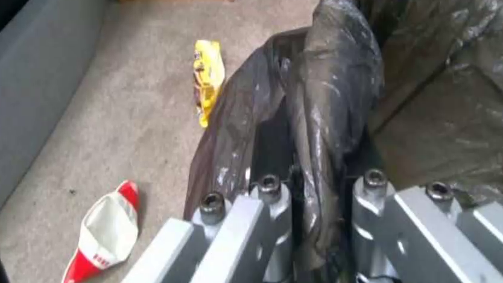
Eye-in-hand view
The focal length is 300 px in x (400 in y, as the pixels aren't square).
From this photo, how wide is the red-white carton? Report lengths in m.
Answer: about 0.10 meters
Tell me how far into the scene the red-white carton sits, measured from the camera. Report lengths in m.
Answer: about 0.55 meters
